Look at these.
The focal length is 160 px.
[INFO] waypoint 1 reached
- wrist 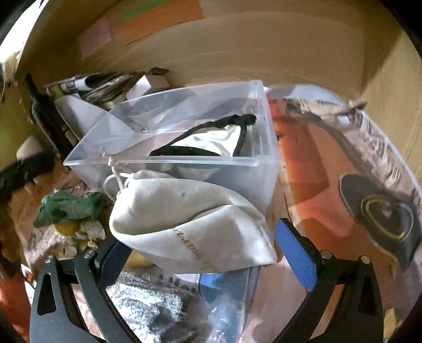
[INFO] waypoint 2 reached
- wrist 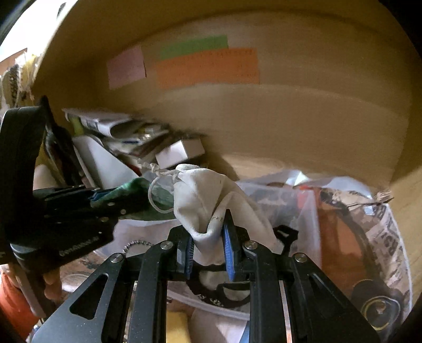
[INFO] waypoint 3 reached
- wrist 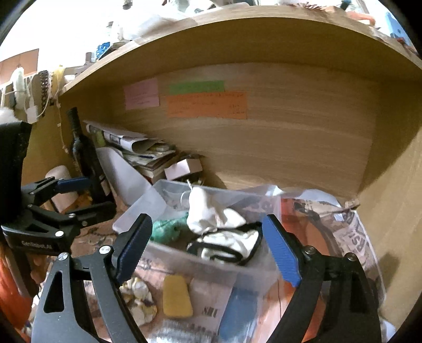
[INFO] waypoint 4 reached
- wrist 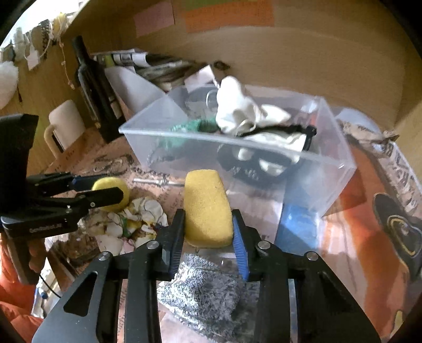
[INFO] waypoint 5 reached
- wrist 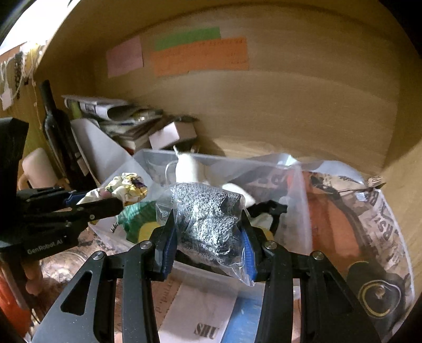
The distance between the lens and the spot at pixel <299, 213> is 5.8 in.
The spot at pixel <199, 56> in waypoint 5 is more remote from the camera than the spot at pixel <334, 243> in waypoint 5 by 3.2 in.
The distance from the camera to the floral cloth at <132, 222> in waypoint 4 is 6.0 in.
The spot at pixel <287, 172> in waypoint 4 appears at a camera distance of 5.0 in.
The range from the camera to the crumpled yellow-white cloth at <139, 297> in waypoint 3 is 6.6 in.
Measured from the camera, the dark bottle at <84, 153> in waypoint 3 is 12.3 in away.
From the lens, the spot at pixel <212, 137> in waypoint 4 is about 5.3 in away.
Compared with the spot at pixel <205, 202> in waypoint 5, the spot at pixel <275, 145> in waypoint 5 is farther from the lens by 7.6 in.
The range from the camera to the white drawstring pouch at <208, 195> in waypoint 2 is 4.8 in.
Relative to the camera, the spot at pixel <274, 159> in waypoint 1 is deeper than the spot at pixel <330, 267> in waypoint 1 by 1.6 in.
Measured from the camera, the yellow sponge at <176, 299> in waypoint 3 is 6.4 in away.
